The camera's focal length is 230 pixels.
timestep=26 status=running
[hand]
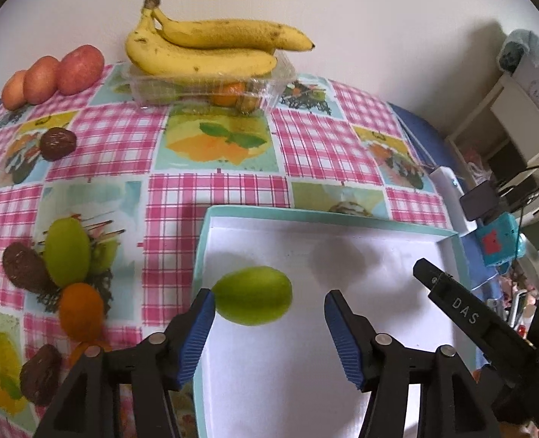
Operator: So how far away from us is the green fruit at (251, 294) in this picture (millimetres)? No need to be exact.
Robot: Looks like 106 millimeters.
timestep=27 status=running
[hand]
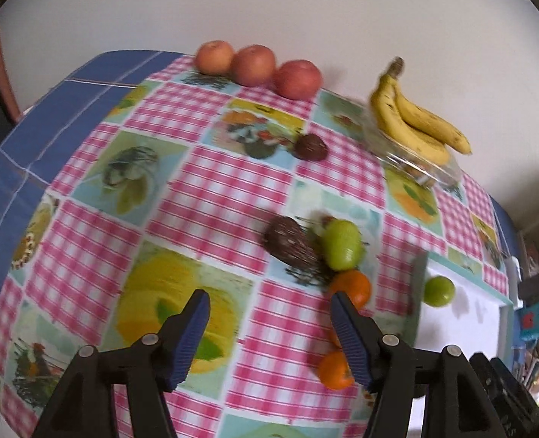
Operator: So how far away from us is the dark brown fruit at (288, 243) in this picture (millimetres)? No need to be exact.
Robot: 197 millimeters or so.
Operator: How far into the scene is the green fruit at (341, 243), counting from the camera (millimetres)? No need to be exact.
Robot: It's 200 millimeters away.
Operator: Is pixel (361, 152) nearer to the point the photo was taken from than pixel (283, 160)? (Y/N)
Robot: N
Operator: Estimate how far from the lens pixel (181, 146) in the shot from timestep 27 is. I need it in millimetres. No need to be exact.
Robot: It's about 253 millimeters away.
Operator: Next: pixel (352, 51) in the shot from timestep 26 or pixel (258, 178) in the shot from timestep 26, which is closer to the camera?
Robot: Pixel (258, 178) in the shot from timestep 26, I think.
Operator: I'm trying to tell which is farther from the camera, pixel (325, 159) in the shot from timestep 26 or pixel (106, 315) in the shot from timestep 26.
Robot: That's pixel (325, 159) in the shot from timestep 26.
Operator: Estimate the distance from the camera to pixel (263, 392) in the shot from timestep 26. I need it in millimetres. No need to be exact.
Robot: It's roughly 128 millimeters from the lens.
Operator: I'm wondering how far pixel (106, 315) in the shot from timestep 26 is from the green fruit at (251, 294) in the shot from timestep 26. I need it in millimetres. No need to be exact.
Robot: It comes to 114 millimeters.
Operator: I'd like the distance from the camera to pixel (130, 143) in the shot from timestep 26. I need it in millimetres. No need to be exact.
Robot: Its depth is about 186 millimeters.
